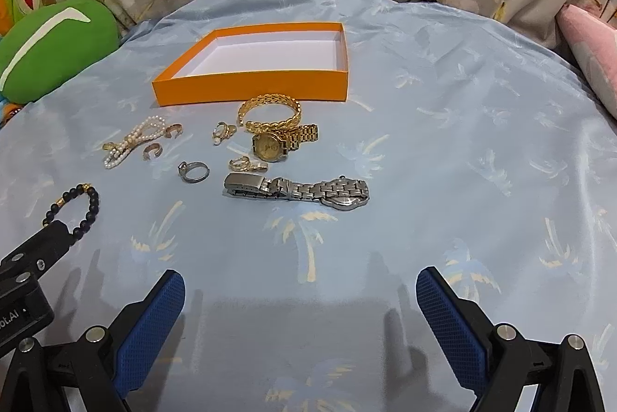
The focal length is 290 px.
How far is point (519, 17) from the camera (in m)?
0.42
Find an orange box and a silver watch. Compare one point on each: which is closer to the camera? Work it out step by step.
Orange box: pixel (300, 62), depth ≈ 34.2 cm
Silver watch: pixel (341, 194), depth ≈ 17.6 cm
Comparison: 17.6 < 34.2
Closer: silver watch
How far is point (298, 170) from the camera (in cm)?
20.0
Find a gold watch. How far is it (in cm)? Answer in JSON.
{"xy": [269, 146], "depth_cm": 20.4}
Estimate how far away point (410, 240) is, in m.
0.15
